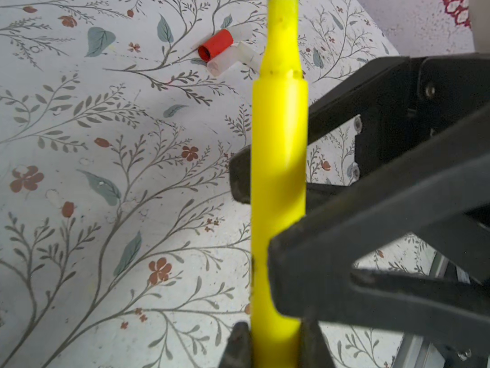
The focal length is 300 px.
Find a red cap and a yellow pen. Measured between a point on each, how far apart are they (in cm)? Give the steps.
Red cap: at (218, 42), depth ≈ 29.8 cm
Yellow pen: at (278, 172), depth ≈ 7.8 cm
Offset across the image ≈ 12.8 cm
Depth offset = 29.8 - 7.8 = 22.0 cm
Distance = sqrt(offset across the image^2 + depth offset^2) = sqrt(12.8^2 + 22.0^2) = 25.5 cm
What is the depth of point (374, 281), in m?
0.07
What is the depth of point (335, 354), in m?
0.24
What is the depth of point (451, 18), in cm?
50.9
